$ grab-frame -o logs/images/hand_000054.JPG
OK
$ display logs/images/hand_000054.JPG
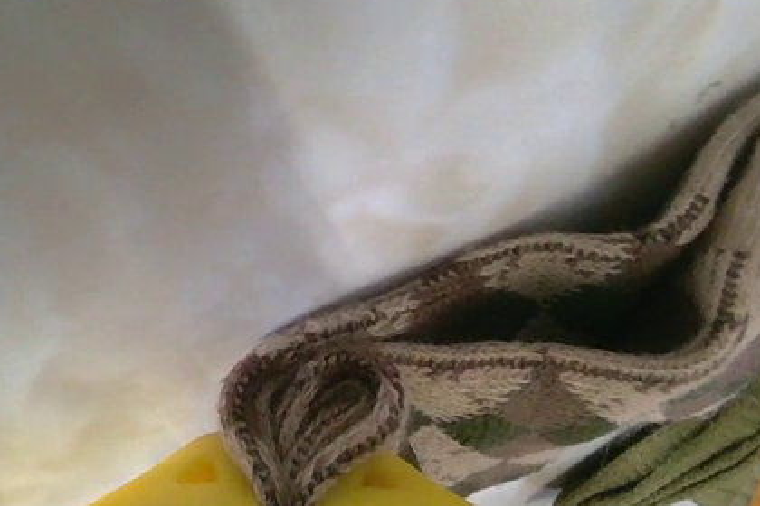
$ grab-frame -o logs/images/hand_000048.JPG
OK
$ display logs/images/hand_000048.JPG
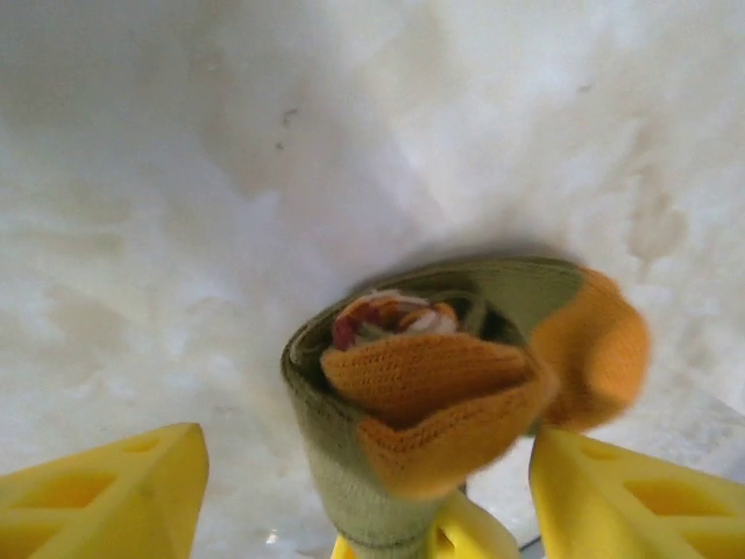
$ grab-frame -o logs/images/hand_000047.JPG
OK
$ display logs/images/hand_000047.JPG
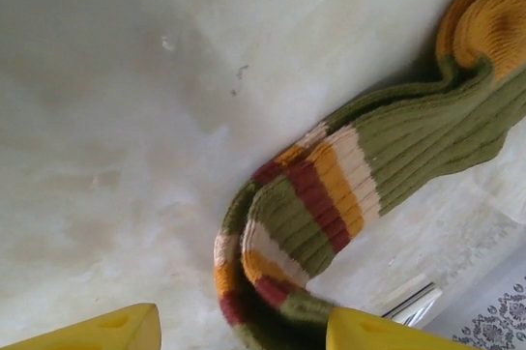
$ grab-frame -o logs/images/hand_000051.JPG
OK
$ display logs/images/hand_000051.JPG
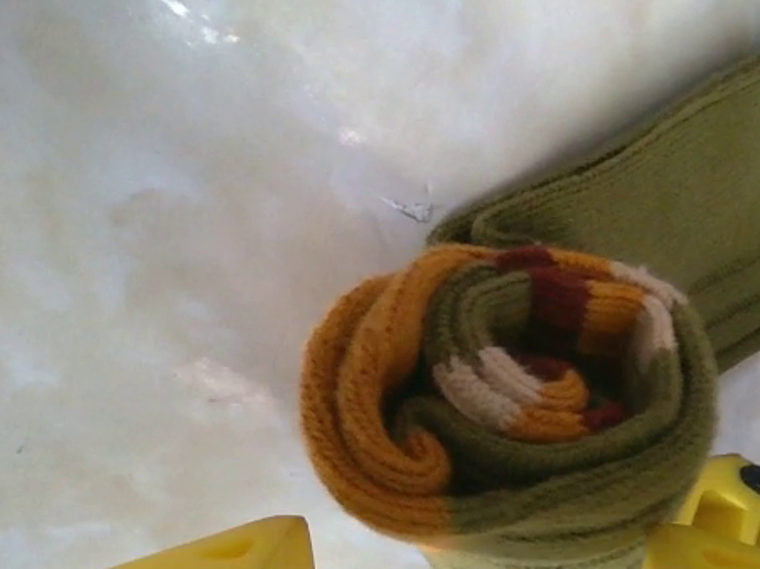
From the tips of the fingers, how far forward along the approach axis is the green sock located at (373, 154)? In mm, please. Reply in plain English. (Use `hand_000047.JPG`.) 58mm in the pointing direction.
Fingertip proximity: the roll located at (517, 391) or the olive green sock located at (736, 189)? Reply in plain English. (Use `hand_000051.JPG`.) The roll sits closer.
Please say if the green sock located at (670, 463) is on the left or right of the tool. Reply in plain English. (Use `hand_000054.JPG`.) Easy: right.
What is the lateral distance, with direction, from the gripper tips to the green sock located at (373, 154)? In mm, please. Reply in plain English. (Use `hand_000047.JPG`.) That's 46mm to the right.
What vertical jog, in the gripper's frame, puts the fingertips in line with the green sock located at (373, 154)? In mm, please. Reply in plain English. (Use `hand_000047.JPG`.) 23mm up.
